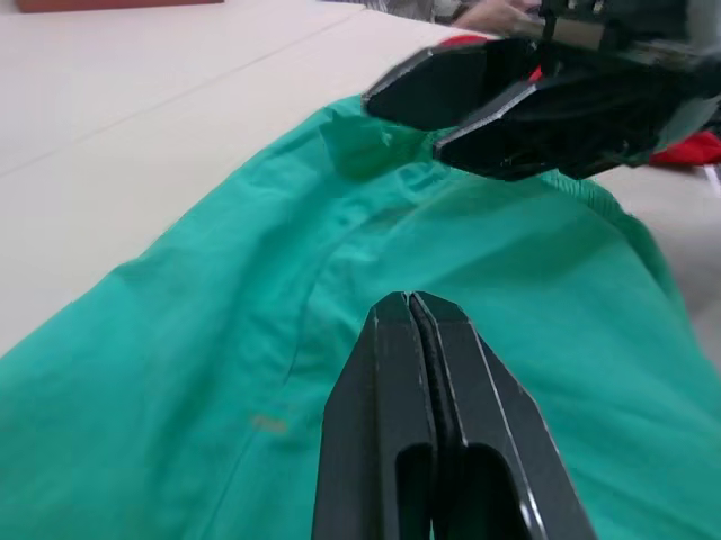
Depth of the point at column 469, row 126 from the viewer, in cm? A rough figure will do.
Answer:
13 cm
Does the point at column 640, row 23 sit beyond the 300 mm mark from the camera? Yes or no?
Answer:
No
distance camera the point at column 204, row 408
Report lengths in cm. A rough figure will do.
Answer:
12 cm
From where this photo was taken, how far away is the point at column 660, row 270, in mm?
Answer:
179 mm
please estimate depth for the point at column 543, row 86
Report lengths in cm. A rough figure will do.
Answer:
13 cm
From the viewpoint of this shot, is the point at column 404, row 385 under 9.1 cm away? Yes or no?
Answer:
Yes
